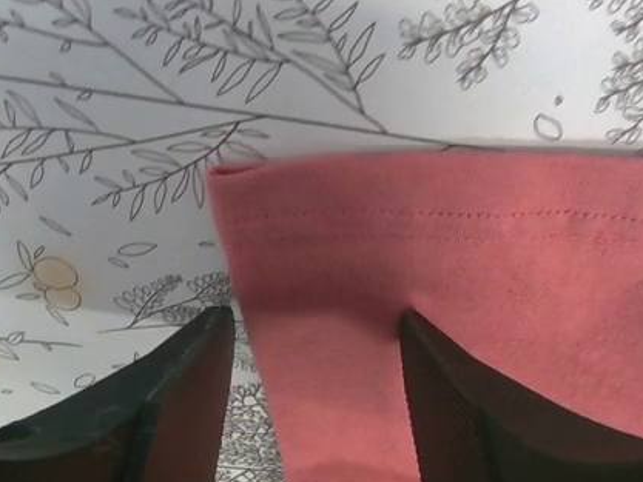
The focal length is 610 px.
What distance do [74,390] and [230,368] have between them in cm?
4.9

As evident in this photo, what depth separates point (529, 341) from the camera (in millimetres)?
149

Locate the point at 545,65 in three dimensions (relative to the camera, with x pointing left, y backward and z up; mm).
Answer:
(-42, -113, 33)

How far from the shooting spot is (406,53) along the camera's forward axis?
0.11 meters

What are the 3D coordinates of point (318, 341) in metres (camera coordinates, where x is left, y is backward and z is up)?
(0.001, -0.151, -0.025)

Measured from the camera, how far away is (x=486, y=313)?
145 mm

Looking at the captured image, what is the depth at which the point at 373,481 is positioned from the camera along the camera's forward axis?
17.8 centimetres

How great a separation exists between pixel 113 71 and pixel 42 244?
0.05 m

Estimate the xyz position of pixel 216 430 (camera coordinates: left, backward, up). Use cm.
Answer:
(2.3, -12.9, -4.1)

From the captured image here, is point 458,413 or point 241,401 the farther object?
point 241,401

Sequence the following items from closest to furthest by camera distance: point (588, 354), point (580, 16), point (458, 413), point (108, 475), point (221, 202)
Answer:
1. point (108, 475)
2. point (458, 413)
3. point (580, 16)
4. point (221, 202)
5. point (588, 354)

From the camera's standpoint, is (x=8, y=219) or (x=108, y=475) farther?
(x=8, y=219)

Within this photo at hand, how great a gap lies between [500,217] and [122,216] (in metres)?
0.08

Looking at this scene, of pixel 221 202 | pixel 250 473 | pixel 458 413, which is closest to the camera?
pixel 458 413

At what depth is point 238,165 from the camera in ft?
0.41

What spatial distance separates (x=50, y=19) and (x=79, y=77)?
0.01 meters

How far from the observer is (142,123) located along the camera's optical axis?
12.0 centimetres

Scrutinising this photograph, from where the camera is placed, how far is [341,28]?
0.359 feet

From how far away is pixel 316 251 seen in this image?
5.37 inches

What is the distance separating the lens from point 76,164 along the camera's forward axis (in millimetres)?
126

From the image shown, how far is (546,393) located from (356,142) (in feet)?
0.29

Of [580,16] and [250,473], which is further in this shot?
[250,473]

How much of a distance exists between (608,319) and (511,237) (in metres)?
0.04
